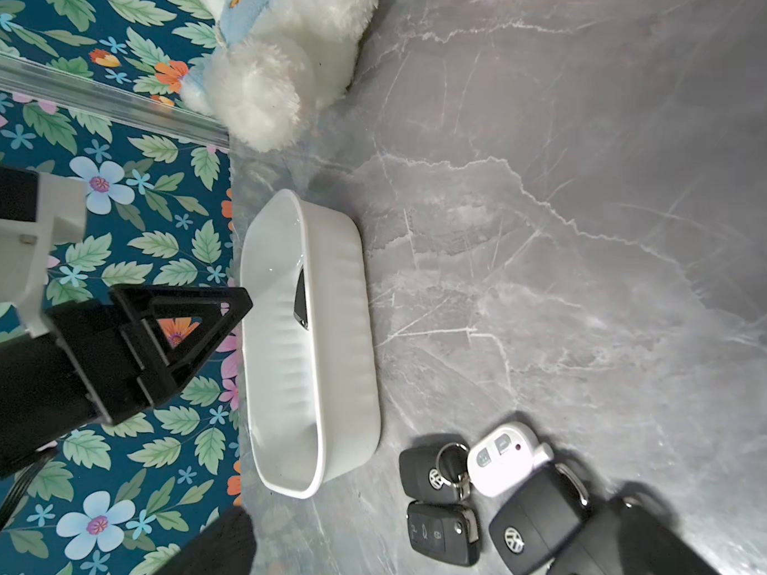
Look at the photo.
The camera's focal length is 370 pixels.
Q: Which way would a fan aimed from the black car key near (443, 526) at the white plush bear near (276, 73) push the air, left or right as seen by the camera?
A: left
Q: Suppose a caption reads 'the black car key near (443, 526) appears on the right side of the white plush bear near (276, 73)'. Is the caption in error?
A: no
